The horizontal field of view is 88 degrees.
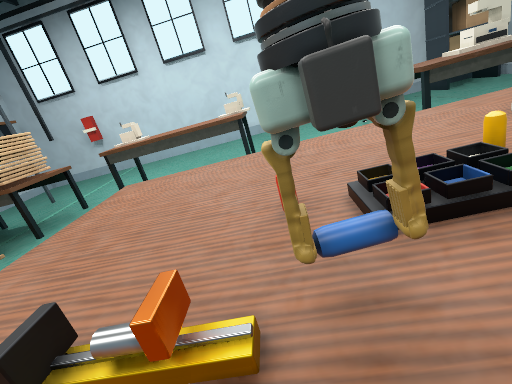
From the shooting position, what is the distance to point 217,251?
354 mm

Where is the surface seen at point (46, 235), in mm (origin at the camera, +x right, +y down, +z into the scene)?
(-2626, 545, 3313)

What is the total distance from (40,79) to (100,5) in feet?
7.69

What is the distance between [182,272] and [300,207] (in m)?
0.20

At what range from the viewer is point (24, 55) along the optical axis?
622.5 centimetres

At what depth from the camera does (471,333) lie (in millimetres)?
172

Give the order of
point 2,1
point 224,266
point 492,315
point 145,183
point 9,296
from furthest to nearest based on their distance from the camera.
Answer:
point 2,1, point 145,183, point 9,296, point 224,266, point 492,315

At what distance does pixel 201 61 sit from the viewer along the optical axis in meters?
6.17

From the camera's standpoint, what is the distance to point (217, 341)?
19.3cm

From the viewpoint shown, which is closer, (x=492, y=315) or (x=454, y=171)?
(x=492, y=315)

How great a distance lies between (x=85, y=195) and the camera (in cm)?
509.9

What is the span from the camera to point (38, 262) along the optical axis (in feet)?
1.60

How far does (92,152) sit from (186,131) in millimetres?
5070

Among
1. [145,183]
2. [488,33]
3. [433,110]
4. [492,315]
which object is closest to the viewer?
[492,315]

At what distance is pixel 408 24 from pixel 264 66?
742.4 cm

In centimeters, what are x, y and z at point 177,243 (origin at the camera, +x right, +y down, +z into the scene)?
(-12.1, 7.9, 40.8)

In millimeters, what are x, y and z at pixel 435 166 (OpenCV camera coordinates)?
(227, -32, 334)

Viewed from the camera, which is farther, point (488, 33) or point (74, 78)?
point (74, 78)

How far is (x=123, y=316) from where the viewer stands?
0.920ft

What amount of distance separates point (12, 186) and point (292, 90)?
4179mm

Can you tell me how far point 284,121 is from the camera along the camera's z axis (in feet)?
0.49

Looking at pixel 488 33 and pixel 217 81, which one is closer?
pixel 488 33

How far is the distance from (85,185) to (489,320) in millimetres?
7469
